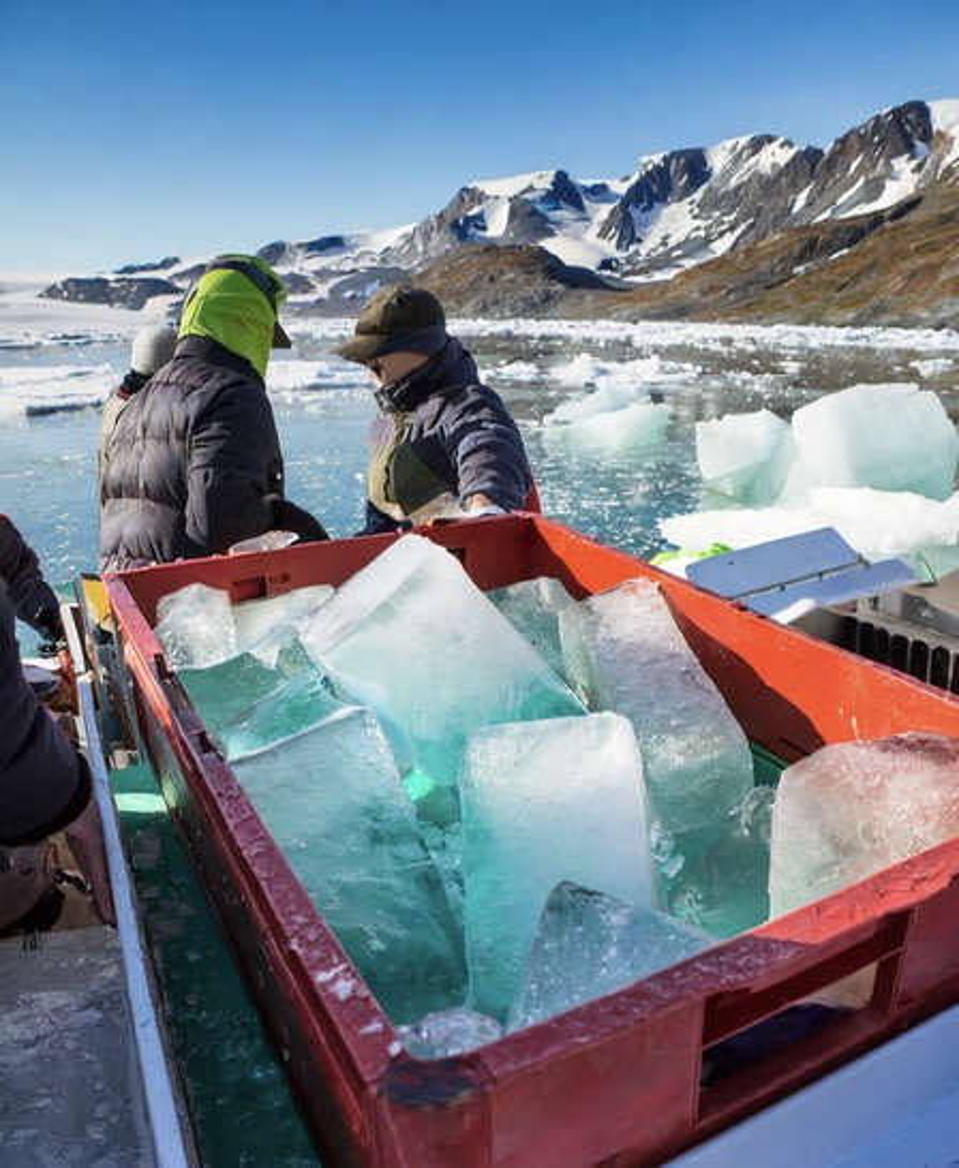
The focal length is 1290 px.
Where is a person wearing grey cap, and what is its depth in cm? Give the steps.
Position in the image: (204, 433)
Edges: (170, 561), (253, 255)
Apparent span = sqrt((253 - 170)^2 + (561 - 255)^2) = 317 px
True span ≈ 76.1 cm
Depth = focal length * true span / apparent span = 1290 * 76.1 / 317 = 309.7 cm
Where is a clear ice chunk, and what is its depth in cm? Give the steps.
Position in the image: (362, 858)
Edges: (298, 734), (437, 1008)
Apparent span = sqrt((437 - 298)^2 + (1008 - 734)^2) = 307 px
True span ≈ 44.1 cm
Depth = focal length * true span / apparent span = 1290 * 44.1 / 307 = 185.3 cm
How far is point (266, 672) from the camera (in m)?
2.321
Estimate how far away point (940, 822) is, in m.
1.749
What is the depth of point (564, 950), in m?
1.611
